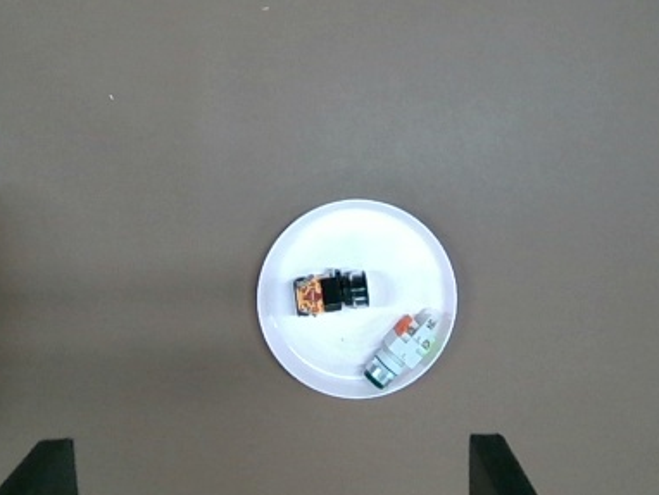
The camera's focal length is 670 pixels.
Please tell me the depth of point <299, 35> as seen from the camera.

About 0.615 m.

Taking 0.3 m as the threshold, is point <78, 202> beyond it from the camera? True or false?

True.

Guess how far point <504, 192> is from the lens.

About 0.633 m.

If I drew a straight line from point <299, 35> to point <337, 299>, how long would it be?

About 0.248 m.

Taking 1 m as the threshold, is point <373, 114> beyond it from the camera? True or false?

False.

